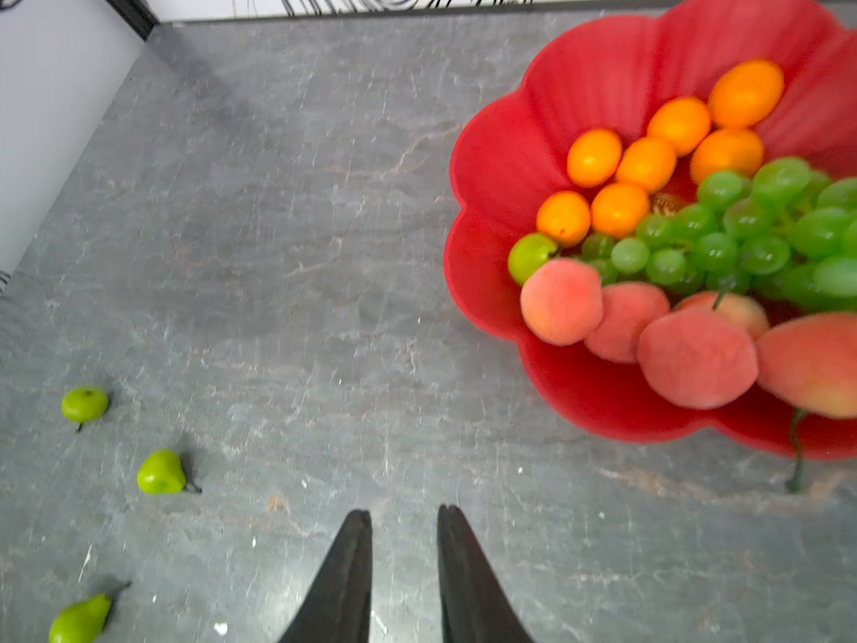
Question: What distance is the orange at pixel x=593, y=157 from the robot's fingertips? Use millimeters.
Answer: 240 mm

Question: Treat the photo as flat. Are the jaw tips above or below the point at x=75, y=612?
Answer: above

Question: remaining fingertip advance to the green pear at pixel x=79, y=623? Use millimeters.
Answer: 79 mm

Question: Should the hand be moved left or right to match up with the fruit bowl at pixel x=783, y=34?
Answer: right

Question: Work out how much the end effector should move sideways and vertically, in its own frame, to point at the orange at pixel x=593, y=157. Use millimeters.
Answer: right 128 mm / up 70 mm

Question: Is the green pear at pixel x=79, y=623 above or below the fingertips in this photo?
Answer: below

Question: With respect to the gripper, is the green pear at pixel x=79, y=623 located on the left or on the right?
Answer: left

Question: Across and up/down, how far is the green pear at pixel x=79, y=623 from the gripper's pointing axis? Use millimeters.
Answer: left 230 mm / down 212 mm

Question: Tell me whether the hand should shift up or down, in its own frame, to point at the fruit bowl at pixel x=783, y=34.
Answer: up

